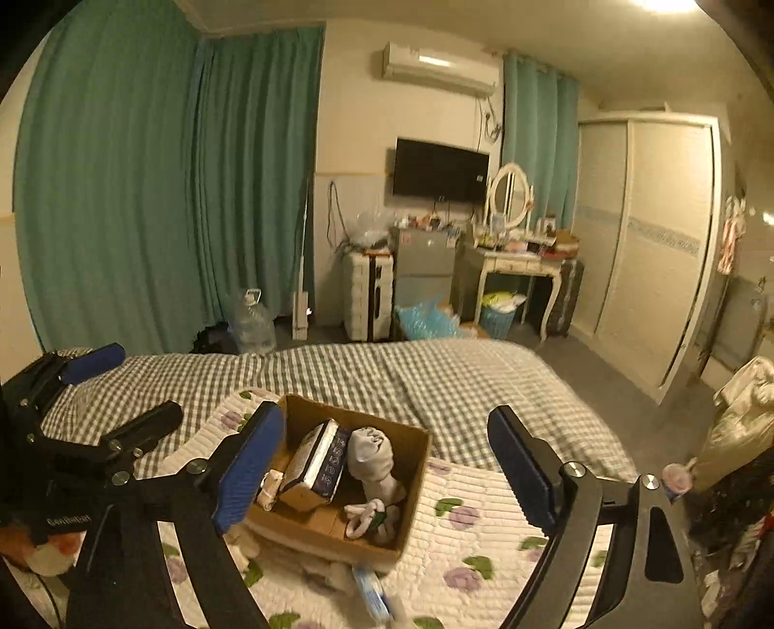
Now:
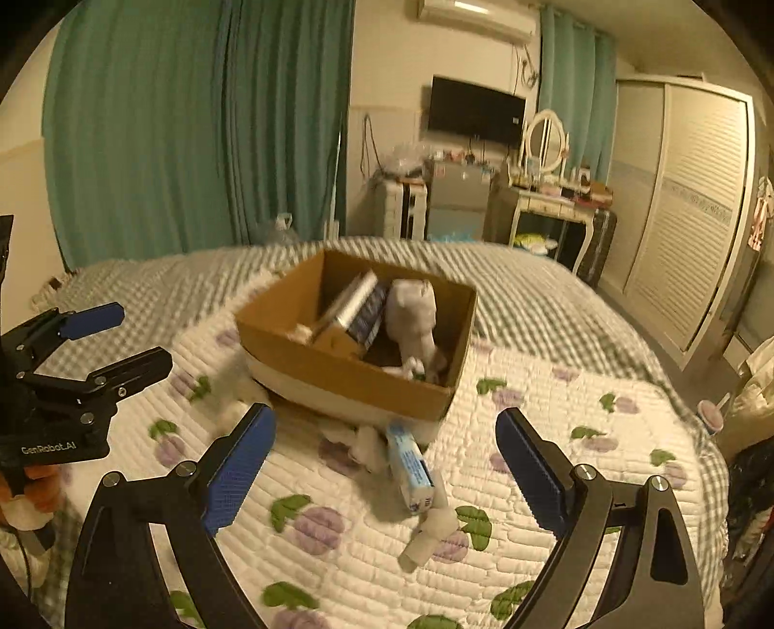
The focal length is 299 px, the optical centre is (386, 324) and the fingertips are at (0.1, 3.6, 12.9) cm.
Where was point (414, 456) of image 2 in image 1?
[375, 594]
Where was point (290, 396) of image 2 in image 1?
[271, 538]
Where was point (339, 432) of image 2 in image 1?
[315, 566]
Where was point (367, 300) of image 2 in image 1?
[328, 452]
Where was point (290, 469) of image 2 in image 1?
[280, 592]
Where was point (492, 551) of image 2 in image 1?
out of view
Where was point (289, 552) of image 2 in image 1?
out of view
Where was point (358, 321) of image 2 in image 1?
[321, 477]
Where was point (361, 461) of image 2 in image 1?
[335, 586]
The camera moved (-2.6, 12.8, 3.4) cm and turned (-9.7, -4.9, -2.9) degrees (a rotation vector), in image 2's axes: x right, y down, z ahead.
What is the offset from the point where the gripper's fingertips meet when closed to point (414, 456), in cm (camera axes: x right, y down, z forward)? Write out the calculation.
Same point in image 1: (375, 594)
Lens distortion: too large to triangulate
Estimated depth ≈ 21.8 cm
Right of the camera ≈ 2.2 cm
Down from the camera ≈ 10.4 cm
Offset = (right, down, depth) - fingertips = (2.2, 10.4, 21.8) - (0.1, 3.6, 12.9) = (2.1, 6.8, 8.9) cm
Between the fingers? no
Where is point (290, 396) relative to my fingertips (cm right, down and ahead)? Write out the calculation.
Same point in image 1: (271, 538)
Lens distortion: too large to triangulate
Estimated depth ≈ 28.9 cm
Right of the camera ≈ -9.9 cm
Down from the camera ≈ 7.4 cm
Offset = (right, down, depth) - fingertips = (-9.9, 7.4, 28.9) - (0.1, 3.6, 12.9) = (-10.0, 3.8, 16.0) cm
Between the fingers? no
